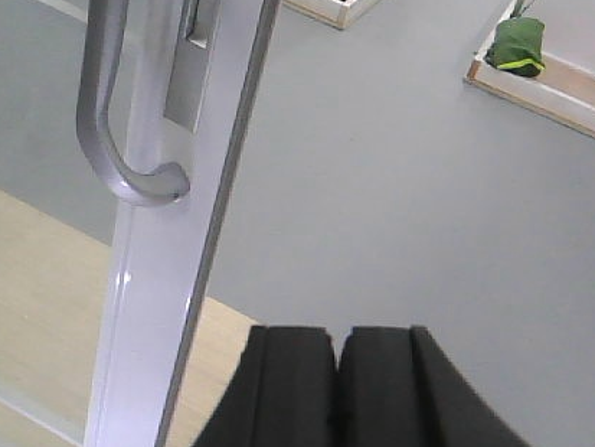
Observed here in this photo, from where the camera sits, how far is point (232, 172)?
486 millimetres

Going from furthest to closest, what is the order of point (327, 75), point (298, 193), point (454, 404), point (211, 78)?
point (327, 75)
point (298, 193)
point (211, 78)
point (454, 404)

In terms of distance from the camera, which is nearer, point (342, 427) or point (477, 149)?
point (342, 427)

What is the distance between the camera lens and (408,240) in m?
1.781

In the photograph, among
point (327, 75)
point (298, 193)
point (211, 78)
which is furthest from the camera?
point (327, 75)

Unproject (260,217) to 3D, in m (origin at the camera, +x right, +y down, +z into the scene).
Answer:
(-0.090, -0.016, 1.701)

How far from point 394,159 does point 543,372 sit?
0.728m

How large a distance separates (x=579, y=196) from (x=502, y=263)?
1.698 ft

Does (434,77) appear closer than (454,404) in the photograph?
No

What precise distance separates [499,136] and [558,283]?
63.9cm

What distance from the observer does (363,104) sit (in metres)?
2.213

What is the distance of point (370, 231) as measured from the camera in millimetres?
1765

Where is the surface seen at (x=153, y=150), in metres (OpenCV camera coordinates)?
(-0.098, -0.050, 0.491)

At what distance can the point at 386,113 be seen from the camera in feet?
7.249

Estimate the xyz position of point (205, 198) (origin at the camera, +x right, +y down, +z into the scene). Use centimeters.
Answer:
(-6.0, -1.7, 46.9)

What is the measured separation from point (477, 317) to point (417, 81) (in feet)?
3.409

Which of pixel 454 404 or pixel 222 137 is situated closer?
pixel 454 404

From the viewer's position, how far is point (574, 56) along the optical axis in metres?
2.834

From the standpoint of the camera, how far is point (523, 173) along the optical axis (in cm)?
216.5

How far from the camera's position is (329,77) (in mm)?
2294

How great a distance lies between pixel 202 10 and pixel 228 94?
0.060 metres

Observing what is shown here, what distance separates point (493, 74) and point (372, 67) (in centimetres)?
46.4

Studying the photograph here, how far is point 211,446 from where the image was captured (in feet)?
0.280
